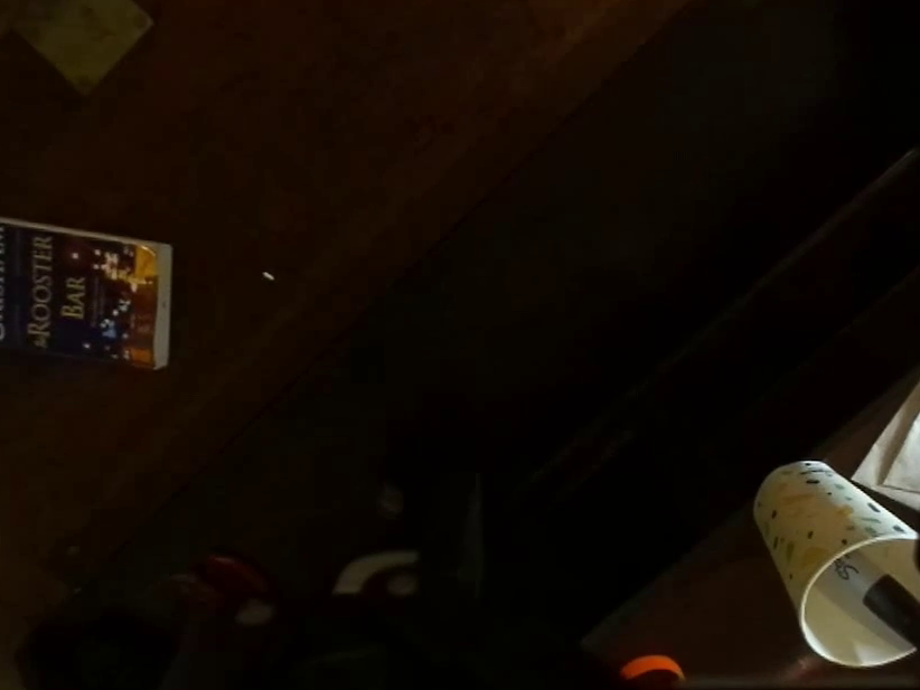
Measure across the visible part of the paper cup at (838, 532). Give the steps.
Physical size ≈ 12.6 cm
Edge pixels: (808, 460), (892, 660)
Size in the image = √((892 − 808)² + (660 − 460)²) = 217 px
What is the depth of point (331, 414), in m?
0.74
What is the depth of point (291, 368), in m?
0.72
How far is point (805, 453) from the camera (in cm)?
54.0
